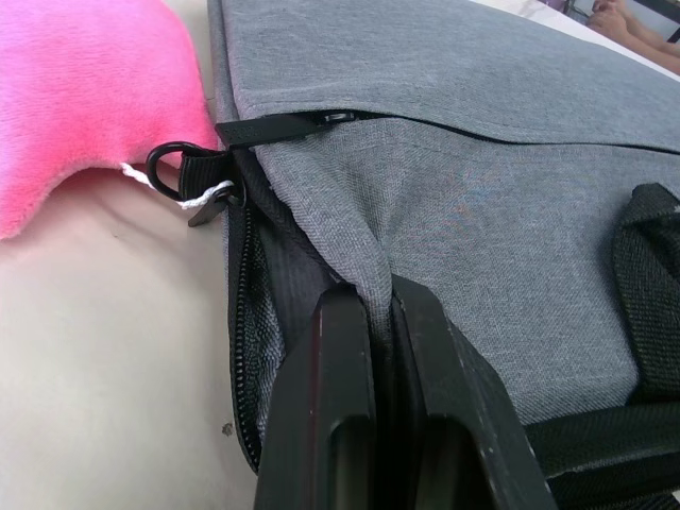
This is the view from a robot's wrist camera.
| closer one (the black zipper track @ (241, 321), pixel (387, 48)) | The black zipper track @ (241, 321) |
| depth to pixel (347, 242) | 0.084 m |
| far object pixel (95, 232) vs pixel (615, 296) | Pixel (95, 232) |
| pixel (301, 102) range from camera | 0.121 m |
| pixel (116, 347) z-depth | 0.115 m |
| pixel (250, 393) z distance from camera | 0.089 m |
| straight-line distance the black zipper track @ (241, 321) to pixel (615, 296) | 0.099 m |
